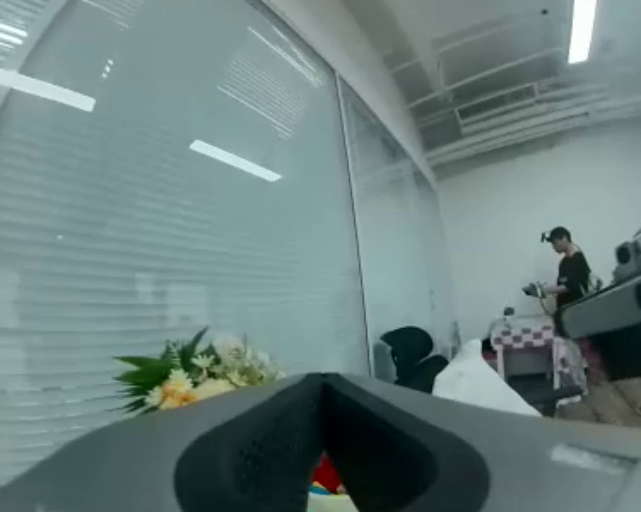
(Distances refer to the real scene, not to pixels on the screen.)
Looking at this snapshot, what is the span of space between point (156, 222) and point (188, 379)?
29.2 centimetres

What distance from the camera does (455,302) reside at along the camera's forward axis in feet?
8.367

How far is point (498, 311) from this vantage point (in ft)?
7.639

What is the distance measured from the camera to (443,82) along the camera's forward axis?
2.044 metres

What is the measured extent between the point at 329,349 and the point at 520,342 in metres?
1.942

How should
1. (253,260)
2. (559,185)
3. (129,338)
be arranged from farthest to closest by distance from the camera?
(559,185)
(253,260)
(129,338)

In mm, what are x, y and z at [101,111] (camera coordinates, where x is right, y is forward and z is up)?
(-396, 344, 257)

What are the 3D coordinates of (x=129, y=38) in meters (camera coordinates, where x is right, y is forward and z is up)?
(-0.416, 0.373, 0.465)

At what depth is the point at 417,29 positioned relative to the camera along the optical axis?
1.644m

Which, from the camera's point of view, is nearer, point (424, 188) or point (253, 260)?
point (253, 260)

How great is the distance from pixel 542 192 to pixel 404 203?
6.537 ft

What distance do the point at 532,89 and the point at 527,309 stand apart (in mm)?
2316

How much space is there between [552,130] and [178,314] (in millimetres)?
3439

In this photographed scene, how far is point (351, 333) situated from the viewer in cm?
87.0

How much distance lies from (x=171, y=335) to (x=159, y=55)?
23.82 inches

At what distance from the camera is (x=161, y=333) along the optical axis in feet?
1.318

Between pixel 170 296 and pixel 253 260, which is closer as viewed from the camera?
pixel 170 296

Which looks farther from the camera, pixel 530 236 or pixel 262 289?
pixel 530 236

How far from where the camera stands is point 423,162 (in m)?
2.488

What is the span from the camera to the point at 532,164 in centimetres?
231.6

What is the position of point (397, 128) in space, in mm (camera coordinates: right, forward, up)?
(614, 1880, 1019)

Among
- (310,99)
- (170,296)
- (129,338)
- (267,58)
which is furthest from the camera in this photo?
(310,99)

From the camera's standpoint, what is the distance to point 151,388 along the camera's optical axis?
0.274 metres
